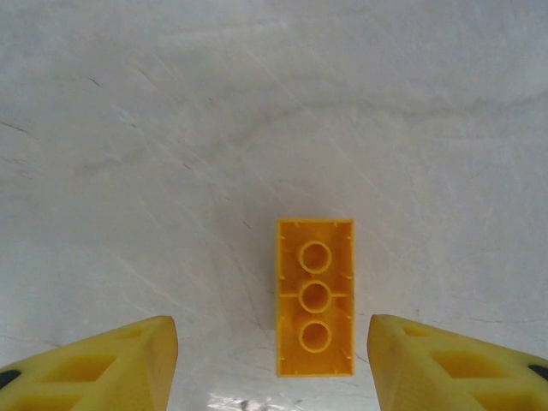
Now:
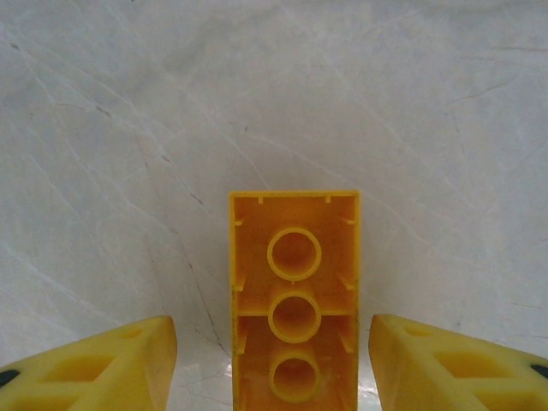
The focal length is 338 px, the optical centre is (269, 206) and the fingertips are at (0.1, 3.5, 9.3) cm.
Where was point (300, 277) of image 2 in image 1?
[318, 272]
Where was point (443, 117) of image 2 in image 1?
[403, 175]
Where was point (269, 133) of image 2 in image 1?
[294, 183]
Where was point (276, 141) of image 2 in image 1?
[299, 188]
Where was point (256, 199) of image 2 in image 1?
[293, 223]
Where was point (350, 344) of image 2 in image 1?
[349, 313]
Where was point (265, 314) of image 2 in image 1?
[296, 296]
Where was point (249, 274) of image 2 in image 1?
[287, 269]
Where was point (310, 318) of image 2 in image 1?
[324, 298]
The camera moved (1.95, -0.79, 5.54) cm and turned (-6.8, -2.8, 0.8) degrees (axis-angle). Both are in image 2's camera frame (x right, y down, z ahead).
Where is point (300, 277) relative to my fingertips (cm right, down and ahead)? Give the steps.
In image 1: (318, 272)
Lens distortion: small
Without the rotation = (318, 272) rotated by (6.8, 2.8, -0.8) degrees = (335, 231)
Disparity in y = 231 - 277 = -46 px
Pixels from centre = 231 - 206 = 25 px
Depth = (focal length · move down - pixels from centre · move ahead) / disparity = (338 · (-0.79) - 25 · 5.54) / (-46) = (-267.02 - 138.5) / (-46) = -405.52 / (-46) = 8.8 cm
Right of the camera = (x - centre x) · depth / focal length = (300 - 269) · 8.8 / 338 = 0.8 cm
Down from the camera = (y - centre y) · depth / focal length = (277 - 206) · 8.8 / 338 = 1.8 cm
Offset = (right, down, depth) - fingertips = (0.8, 1.8, 8.8) - (0.1, 3.5, 9.3) = (0.7, -1.7, -0.5) cm
Between the fingers? maybe
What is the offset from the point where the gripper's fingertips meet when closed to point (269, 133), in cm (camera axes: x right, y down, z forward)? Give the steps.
In image 1: (294, 183)
Lens distortion: small
Without the rotation = (294, 183) rotated by (6.8, 2.8, -0.8) degrees = (311, 141)
Disparity in x = 311 - 269 = 42 px
Pixels from centre = 311 - 269 = 42 px
Depth = (focal length · move right - pixels from centre · move ahead) / disparity = (338 · 1.95 - 42 · 5.54) / 42 = (659.1 - 232.68) / 42 = 426.42 / 42 = 10.2 cm
Right of the camera = (x - centre x) · depth / focal length = (269 - 269) · 10.2 / 338 = 0.0 cm
Down from the camera = (y - centre y) · depth / focal length = (133 - 206) · 10.2 / 338 = -2.2 cm
Offset = (right, down, depth) - fingertips = (0.0, -2.2, 10.2) - (0.1, 3.5, 9.3) = (-0.1, -5.7, 0.9) cm
Between the fingers? no
